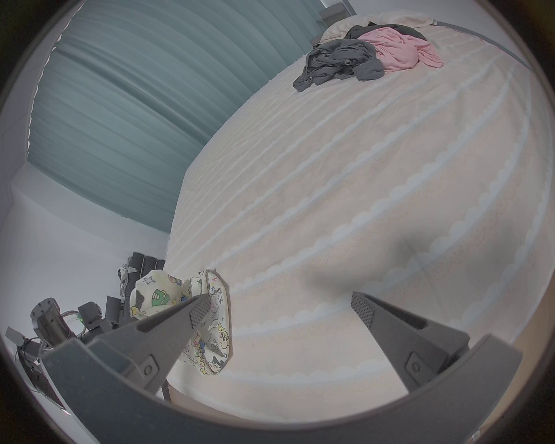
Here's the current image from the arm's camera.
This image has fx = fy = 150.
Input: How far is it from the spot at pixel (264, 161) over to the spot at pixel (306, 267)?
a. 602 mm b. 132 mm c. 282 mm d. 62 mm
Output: c
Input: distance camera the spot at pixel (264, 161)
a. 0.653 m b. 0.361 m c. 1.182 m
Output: b
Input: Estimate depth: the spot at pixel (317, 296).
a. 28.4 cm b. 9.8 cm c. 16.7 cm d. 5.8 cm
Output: c
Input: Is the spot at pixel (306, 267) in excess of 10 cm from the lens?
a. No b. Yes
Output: b
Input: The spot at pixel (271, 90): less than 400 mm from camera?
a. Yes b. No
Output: b
